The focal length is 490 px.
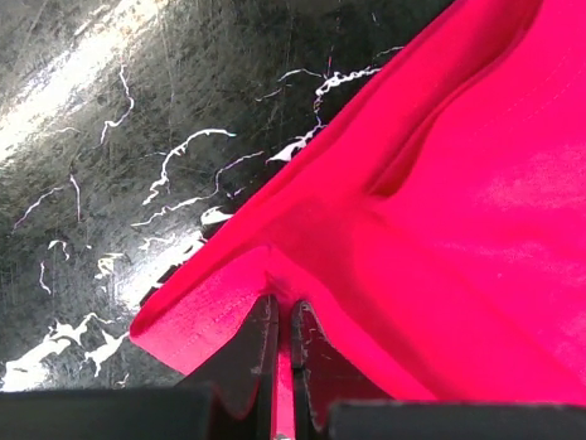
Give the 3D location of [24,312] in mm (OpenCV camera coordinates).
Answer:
(-103, 35, 185)

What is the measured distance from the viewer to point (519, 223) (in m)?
0.173

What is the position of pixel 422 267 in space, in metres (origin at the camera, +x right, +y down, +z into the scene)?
(0.046, 0.017, 0.174)

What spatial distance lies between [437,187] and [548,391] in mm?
111

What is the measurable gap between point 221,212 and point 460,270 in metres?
0.089

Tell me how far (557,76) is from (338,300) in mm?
103

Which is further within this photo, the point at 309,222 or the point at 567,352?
the point at 567,352

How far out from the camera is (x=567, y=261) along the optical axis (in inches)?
7.12

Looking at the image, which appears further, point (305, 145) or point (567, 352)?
point (567, 352)

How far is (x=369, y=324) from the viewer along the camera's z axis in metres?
0.182

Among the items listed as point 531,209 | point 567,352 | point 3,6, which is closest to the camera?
point 3,6

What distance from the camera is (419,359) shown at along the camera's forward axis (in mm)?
191

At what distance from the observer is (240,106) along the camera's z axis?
0.164m

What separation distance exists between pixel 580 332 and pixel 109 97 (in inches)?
7.76

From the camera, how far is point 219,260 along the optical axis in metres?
0.167

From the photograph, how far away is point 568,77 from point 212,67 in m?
0.114

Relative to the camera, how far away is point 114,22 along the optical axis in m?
0.153

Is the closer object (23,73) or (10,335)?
(23,73)

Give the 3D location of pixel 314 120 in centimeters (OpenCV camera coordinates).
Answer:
(0.7, -3.3, 16.8)

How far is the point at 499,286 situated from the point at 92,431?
17.7 centimetres

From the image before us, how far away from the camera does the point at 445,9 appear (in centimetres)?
15.9

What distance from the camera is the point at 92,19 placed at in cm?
15.2

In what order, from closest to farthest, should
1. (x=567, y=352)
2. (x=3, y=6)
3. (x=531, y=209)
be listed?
(x=3, y=6) < (x=531, y=209) < (x=567, y=352)
